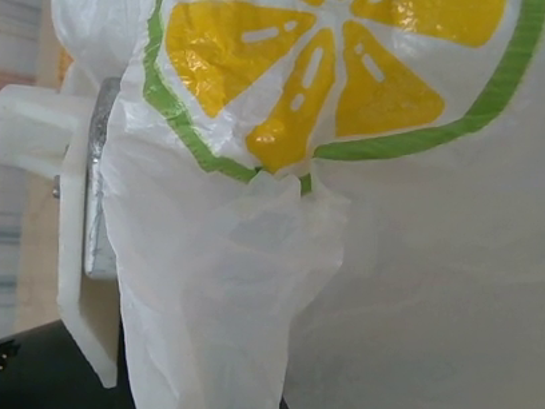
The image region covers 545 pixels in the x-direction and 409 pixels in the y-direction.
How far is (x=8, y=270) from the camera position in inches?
30.00

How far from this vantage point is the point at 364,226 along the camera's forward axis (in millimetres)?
290

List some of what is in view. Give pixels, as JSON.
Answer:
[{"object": "printed lemon slice", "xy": [343, 24]}]

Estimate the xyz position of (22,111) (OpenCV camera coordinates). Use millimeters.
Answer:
(-69, -25, 139)

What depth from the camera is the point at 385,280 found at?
285mm

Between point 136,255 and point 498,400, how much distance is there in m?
0.211

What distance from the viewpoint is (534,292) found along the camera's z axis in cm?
23.6

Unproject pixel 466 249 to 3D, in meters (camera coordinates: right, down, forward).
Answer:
(0.092, 0.021, 0.257)

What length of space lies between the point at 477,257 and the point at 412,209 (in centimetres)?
4.0

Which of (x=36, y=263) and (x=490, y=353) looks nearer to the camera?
(x=490, y=353)

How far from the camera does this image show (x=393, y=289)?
0.927 ft

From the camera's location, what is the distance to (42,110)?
0.451 ft

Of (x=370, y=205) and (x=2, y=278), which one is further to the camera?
(x=2, y=278)

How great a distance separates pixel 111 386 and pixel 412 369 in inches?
6.86

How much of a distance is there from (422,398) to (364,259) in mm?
75

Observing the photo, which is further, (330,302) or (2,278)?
(2,278)

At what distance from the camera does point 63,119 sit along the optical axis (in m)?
0.135

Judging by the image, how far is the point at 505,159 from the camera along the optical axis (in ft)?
0.814
